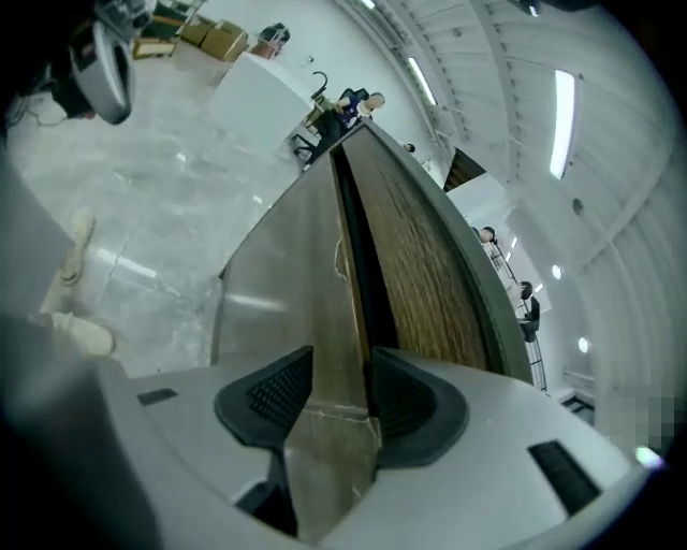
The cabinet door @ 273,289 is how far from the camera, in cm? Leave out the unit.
23.5
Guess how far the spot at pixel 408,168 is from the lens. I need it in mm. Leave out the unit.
132
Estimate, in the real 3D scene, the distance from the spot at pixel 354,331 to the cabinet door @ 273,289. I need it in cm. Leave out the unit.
16.1
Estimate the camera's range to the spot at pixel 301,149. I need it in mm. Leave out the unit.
1903
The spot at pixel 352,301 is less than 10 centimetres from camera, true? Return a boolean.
False
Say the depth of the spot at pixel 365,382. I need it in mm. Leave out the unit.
105
